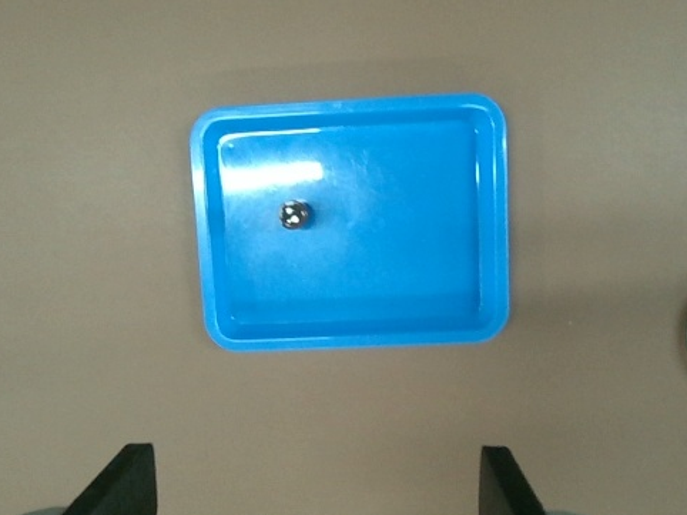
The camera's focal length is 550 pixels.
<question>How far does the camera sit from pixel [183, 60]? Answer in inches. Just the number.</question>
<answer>24.1</answer>
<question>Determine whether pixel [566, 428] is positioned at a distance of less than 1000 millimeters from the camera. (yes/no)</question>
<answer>Yes.</answer>
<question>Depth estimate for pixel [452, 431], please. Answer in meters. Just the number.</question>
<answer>0.640</answer>
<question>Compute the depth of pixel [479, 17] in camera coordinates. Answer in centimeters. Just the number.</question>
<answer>59.4</answer>
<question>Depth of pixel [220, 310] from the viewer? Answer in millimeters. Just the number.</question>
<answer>620</answer>
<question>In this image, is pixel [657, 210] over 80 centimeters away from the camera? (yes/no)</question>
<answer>No.</answer>
